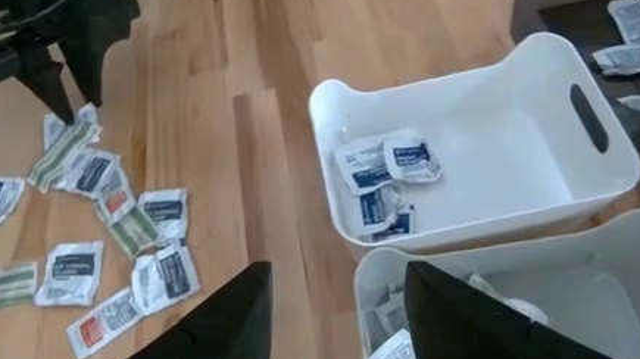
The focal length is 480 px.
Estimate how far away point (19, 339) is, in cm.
38.5
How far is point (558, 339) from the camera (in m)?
0.07
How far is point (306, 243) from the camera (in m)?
0.39
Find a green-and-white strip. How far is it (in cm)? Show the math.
Position in the image: (80, 136)
Opposite edges: (32, 183), (91, 124)
Span in pixels = √((91 - 32)² + (183 - 124)²) = 83 px
Real span ≈ 8.0 cm
Depth = focal length × real span / span in pixels = 480 × 8.0 / 83 = 46.3 cm
